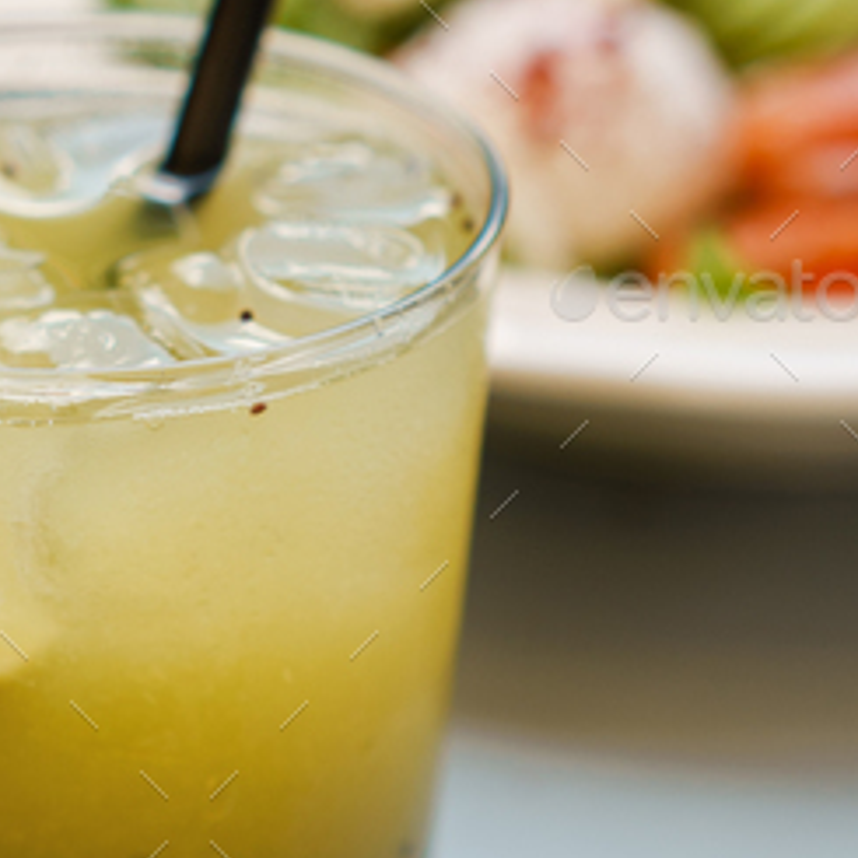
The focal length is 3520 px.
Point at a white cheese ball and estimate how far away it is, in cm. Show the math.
Position in the image: (583, 113)
Edge pixels: (457, 5), (698, 211)
Size in the image = sqrt((698 - 457)^2 + (211 - 5)^2) = 317 px
True size: about 4.7 cm
Distance = focal length * true size / size in the image = 3520 * 4.7 / 317 = 52.2 cm
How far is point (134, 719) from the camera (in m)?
0.310
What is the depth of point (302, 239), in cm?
33.3
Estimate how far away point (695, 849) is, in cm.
37.0
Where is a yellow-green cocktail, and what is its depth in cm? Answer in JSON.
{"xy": [61, 569], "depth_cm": 30.3}
